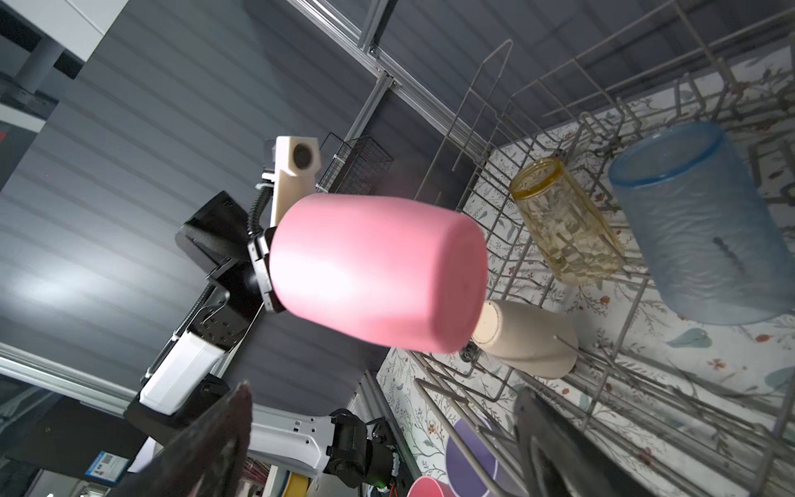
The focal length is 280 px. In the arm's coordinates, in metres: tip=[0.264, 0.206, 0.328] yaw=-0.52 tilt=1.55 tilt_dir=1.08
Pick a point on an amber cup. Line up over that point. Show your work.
Amber cup: pixel (564, 224)
Where the gripper would land: below the picture
Gap right in the picture ≈ 0.083 m
Gap up in the picture ≈ 0.229 m
Picture right, in the arm's axes = (cos(yaw), sin(yaw)) = (cos(-0.52), sin(-0.52)) = (0.868, -0.497)
Picture up, in the arm's axes = (-sin(yaw), cos(yaw)) = (0.497, 0.868)
Move = gap right × picture right + gap up × picture up = 0.083 × (0.868, -0.497) + 0.229 × (0.497, 0.868) = (0.186, 0.158) m
New position = tip + move = (0.264, 0.206) + (0.186, 0.158) = (0.450, 0.364) m
Distance to move = √(0.186² + 0.158²) = 0.244 m
Lined up already (within 0.02 m)? 0.244 ≥ 0.02, so no
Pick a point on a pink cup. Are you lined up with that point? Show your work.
Pink cup: pixel (373, 276)
Where the gripper would land: below the picture
Gap right in the picture ≈ 0.013 m
Gap up in the picture ≈ 0.040 m
Picture right, in the arm's axes = (cos(yaw), sin(yaw)) = (cos(-0.52), sin(-0.52)) = (0.868, -0.497)
Picture up, in the arm's axes = (-sin(yaw), cos(yaw)) = (0.497, 0.868)
Move = gap right × picture right + gap up × picture up = 0.013 × (0.868, -0.497) + 0.040 × (0.497, 0.868) = (0.031, 0.028) m
New position = tip + move = (0.264, 0.206) + (0.031, 0.028) = (0.295, 0.234) m
Distance to move = √(0.031² + 0.028²) = 0.042 m
Lined up (within 0.02 m)? 0.042 ≥ 0.02, so no
